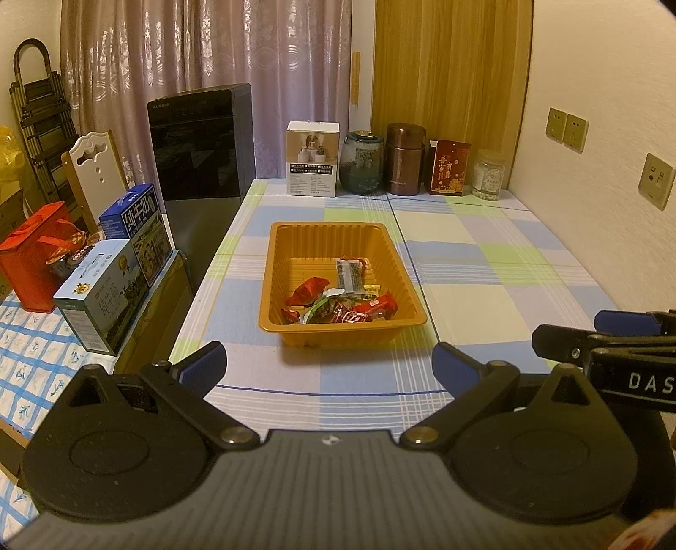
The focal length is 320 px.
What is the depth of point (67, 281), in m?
0.613
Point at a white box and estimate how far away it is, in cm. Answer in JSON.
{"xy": [311, 170], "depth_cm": 78.9}
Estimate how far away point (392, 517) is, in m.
0.038
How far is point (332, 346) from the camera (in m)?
0.428
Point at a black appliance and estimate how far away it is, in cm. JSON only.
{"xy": [200, 130], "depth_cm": 89.3}
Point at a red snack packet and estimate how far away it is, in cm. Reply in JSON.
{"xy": [313, 287], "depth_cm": 46.9}
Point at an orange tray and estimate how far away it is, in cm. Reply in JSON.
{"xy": [303, 251], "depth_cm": 59.2}
